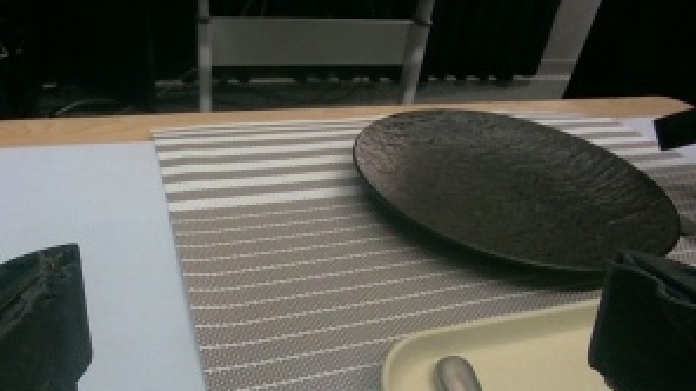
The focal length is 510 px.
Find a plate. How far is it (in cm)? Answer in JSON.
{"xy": [511, 187], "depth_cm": 35.6}
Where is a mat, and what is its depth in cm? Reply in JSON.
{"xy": [311, 283], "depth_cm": 27.0}
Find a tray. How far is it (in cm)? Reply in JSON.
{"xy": [429, 363], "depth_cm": 22.6}
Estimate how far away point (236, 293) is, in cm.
25.9
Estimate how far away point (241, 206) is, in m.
0.325
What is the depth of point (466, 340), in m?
0.235
